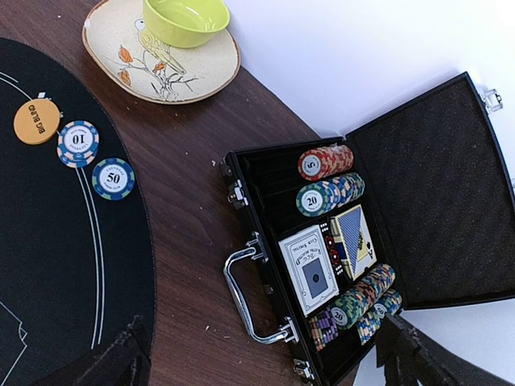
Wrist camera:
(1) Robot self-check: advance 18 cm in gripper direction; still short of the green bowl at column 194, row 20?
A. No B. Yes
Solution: B. Yes
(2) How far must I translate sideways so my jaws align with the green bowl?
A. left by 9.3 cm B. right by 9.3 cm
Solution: A. left by 9.3 cm
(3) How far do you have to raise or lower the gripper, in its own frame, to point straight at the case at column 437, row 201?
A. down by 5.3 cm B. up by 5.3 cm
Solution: A. down by 5.3 cm
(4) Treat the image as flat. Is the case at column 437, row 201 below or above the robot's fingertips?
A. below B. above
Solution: B. above
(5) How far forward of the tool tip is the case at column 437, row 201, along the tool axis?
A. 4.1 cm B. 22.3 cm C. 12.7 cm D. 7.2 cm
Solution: B. 22.3 cm
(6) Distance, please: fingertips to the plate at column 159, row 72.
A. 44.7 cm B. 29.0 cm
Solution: B. 29.0 cm
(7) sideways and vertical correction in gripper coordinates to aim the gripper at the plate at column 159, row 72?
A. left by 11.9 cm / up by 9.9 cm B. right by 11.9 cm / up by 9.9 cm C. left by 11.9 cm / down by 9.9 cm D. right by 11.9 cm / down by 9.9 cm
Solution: A. left by 11.9 cm / up by 9.9 cm
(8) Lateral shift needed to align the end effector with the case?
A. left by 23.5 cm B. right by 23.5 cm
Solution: B. right by 23.5 cm
